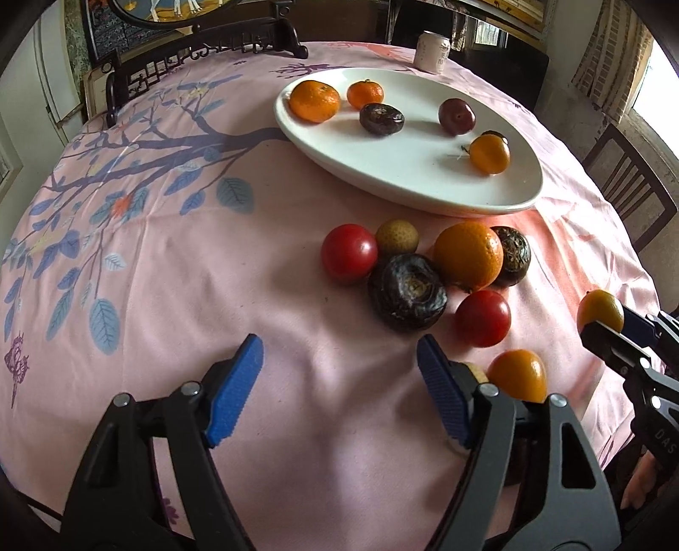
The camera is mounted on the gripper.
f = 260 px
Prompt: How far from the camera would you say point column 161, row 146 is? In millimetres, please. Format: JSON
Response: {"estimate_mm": 204}

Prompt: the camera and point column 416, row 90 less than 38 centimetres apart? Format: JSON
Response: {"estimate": true}

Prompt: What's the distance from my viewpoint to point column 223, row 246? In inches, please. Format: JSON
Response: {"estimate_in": 5.8}

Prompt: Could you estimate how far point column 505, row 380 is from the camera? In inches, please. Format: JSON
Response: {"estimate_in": 3.9}

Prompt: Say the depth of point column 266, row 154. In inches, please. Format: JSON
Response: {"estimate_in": 7.6}

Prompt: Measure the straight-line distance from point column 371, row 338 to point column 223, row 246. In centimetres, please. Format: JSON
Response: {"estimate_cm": 10.1}

